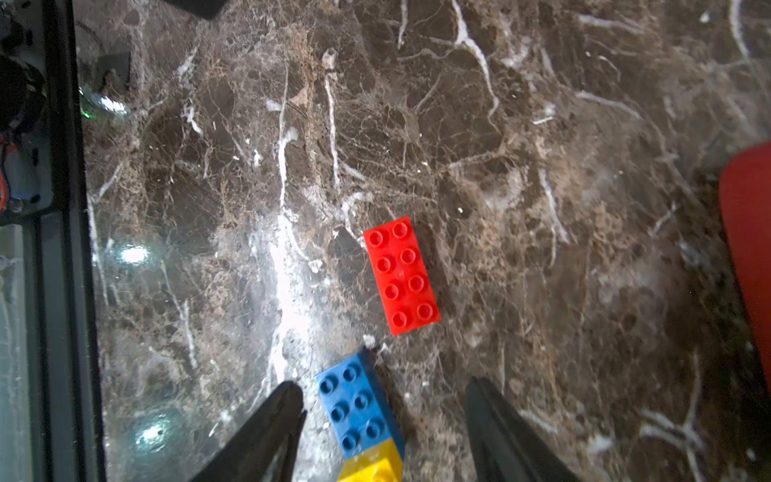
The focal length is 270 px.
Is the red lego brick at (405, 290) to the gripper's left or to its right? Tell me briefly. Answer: Right!
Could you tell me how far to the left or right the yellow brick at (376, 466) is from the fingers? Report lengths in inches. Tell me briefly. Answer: 0.2 inches left, approximately.
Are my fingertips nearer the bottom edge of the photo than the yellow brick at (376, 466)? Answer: No.
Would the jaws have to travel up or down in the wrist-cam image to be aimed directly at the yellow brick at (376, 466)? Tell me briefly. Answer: The gripper should go down.
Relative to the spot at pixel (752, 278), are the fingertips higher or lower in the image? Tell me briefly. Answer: The fingertips are lower in the image.
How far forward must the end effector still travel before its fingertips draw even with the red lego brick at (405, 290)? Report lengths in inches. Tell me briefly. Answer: 2.9 inches ahead.
